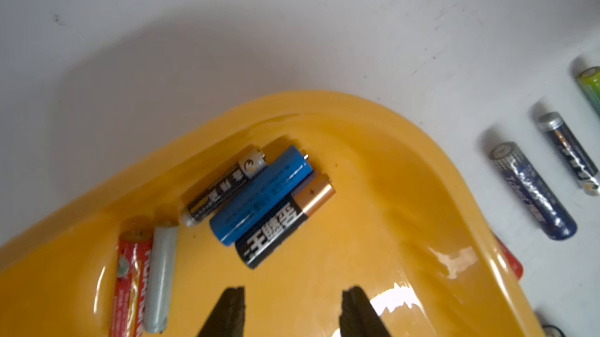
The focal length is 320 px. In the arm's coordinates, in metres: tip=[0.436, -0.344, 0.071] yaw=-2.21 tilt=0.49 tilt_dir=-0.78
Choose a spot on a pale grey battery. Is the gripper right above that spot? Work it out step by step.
Pale grey battery: pixel (163, 257)
Going straight down, the gripper lands at: (287, 238)
Error right in the picture ≈ -0.054 m
Error up in the picture ≈ -0.003 m
Picture right, in the arm's axes = (cos(yaw), sin(yaw)) = (cos(-2.21), sin(-2.21)) = (-0.597, -0.803)
Picture up, in the arm's axes = (-sin(yaw), cos(yaw)) = (0.803, -0.597)
Move = error right × picture right + error up × picture up = -0.054 × (-0.597, -0.803) + (-0.003) × (0.803, -0.597) = (0.030, 0.045) m
Target = tip + move = (0.436, -0.344) + (0.030, 0.045) = (0.466, -0.299) m
Distance to move = √(0.030² + 0.045²) = 0.054 m
Lined up (within 0.02 m)? 0.054 ≥ 0.02, so no
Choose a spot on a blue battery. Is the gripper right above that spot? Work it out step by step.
Blue battery: pixel (282, 176)
Going straight down, the gripper lands at: (287, 238)
Error right in the picture ≈ -0.003 m
Error up in the picture ≈ 0.030 m
Picture right, in the arm's axes = (cos(yaw), sin(yaw)) = (cos(-2.21), sin(-2.21)) = (-0.597, -0.803)
Picture up, in the arm's axes = (-sin(yaw), cos(yaw)) = (0.803, -0.597)
Move = error right × picture right + error up × picture up = -0.003 × (-0.597, -0.803) + 0.030 × (0.803, -0.597) = (0.026, -0.016) m
Target = tip + move = (0.436, -0.344) + (0.026, -0.016) = (0.462, -0.360) m
Distance to move = √(0.026² + (-0.016)²) = 0.031 m
Lined up (within 0.02 m)? 0.031 ≥ 0.02, so no
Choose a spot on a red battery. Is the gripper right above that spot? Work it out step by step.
Red battery: pixel (135, 243)
Going straight down, the gripper lands at: (287, 238)
Error right in the picture ≈ -0.065 m
Error up in the picture ≈ 0.004 m
Picture right, in the arm's axes = (cos(yaw), sin(yaw)) = (cos(-2.21), sin(-2.21)) = (-0.597, -0.803)
Picture up, in the arm's axes = (-sin(yaw), cos(yaw)) = (0.803, -0.597)
Move = error right × picture right + error up × picture up = -0.065 × (-0.597, -0.803) + 0.004 × (0.803, -0.597) = (0.042, 0.050) m
Target = tip + move = (0.436, -0.344) + (0.042, 0.050) = (0.478, -0.294) m
Distance to move = √(0.042² + 0.050²) = 0.065 m
Lined up (within 0.02 m)? 0.065 ≥ 0.02, so no
